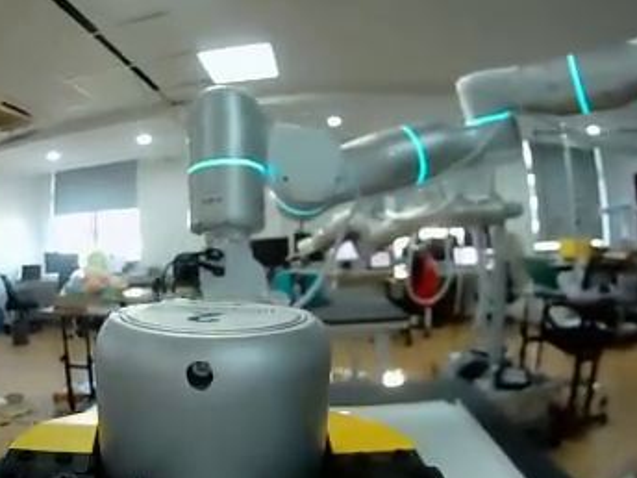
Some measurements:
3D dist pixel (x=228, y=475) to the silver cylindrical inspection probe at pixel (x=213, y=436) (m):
0.01
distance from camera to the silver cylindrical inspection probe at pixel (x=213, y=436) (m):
0.06
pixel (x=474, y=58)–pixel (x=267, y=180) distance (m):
3.45
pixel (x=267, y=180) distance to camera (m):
0.50
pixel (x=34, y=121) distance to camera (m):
3.37
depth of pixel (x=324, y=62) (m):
3.23
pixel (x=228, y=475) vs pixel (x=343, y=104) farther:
pixel (x=343, y=104)
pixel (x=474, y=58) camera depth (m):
3.14
